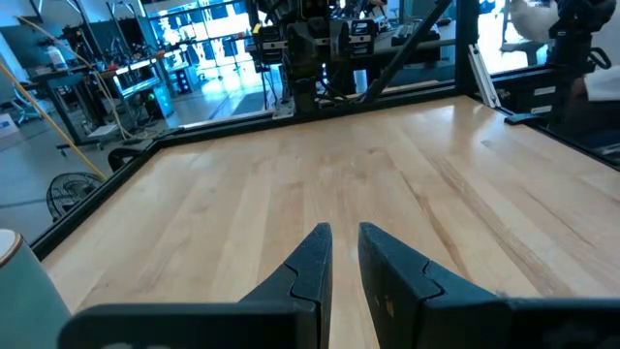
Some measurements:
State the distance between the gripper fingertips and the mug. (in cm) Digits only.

24.5

